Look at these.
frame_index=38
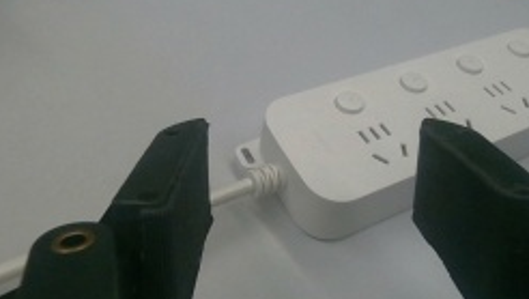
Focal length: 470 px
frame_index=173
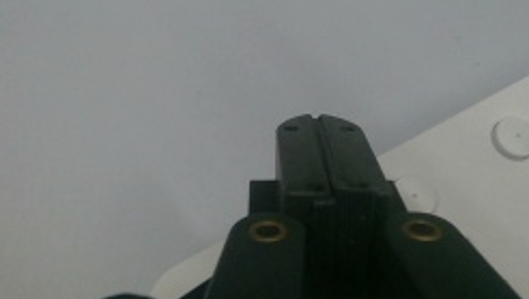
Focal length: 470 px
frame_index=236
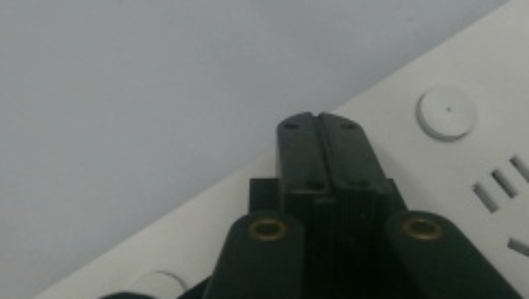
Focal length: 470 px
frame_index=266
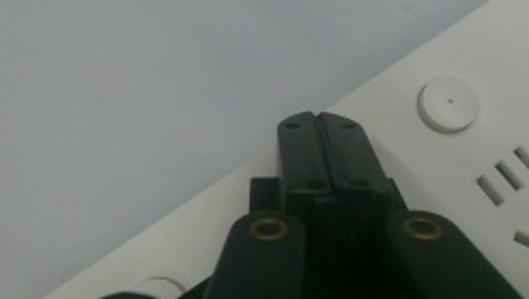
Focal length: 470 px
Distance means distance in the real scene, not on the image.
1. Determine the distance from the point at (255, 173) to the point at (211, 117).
5.1 centimeters
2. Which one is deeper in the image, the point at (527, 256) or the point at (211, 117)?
the point at (211, 117)
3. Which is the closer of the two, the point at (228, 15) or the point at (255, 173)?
the point at (255, 173)
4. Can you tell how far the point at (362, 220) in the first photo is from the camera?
21.2 centimeters
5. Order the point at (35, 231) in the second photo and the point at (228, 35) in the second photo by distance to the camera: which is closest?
the point at (35, 231) in the second photo
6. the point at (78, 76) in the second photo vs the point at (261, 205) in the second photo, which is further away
the point at (78, 76) in the second photo
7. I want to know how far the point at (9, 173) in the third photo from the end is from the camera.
17.6 centimeters
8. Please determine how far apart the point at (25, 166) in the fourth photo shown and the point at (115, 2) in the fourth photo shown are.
6.1 centimeters
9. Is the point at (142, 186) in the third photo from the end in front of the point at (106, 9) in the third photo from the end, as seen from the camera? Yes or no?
yes
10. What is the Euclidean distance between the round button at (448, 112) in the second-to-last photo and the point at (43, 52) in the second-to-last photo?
12.9 centimeters
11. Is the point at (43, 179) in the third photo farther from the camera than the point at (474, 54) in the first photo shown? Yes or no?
no
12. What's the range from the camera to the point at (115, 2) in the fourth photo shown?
15.7 centimeters
